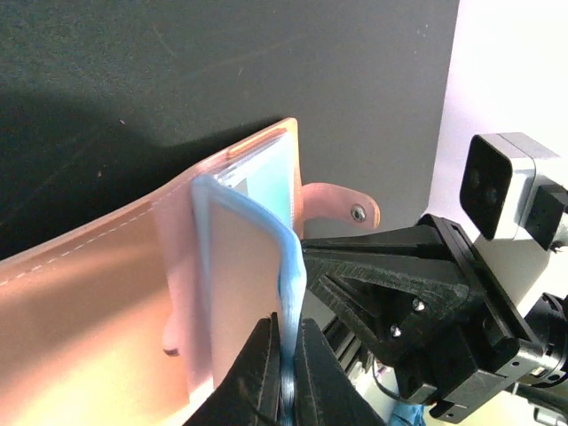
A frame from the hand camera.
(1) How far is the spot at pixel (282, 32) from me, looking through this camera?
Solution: 15.8cm
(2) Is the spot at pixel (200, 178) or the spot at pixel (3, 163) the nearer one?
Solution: the spot at pixel (3, 163)
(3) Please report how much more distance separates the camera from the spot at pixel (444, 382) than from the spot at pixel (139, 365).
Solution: 5.2cm
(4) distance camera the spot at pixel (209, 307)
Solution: 13.4cm
